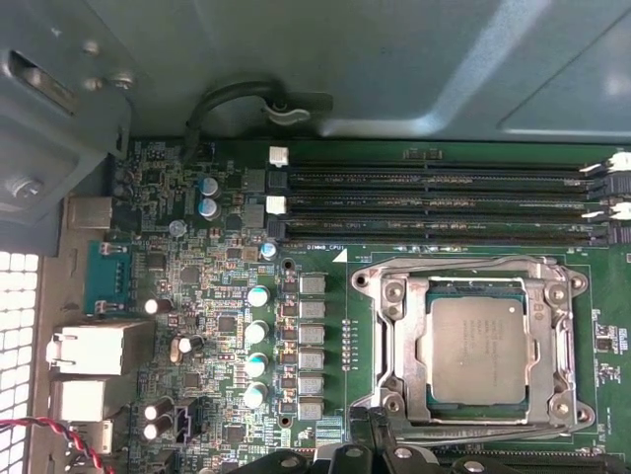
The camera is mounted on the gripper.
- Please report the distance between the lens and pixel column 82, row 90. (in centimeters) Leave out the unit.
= 11.1
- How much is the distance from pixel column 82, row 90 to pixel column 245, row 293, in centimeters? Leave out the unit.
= 9.6
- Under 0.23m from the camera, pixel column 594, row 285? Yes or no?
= yes
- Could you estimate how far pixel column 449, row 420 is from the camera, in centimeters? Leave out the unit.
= 16.0
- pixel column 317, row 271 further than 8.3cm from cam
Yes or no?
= yes
